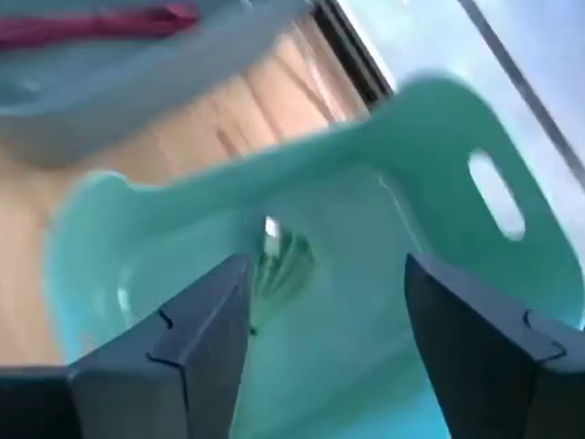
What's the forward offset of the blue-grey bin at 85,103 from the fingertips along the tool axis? 12.8 cm
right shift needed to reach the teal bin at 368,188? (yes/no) Yes
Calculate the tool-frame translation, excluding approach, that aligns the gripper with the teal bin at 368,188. 5.2 cm right, then 7.0 cm down
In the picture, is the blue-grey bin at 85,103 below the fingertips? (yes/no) No
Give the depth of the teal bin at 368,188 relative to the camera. 37.0 cm
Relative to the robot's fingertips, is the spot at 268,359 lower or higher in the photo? Lower
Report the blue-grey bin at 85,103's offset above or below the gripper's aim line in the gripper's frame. 2.0 cm up
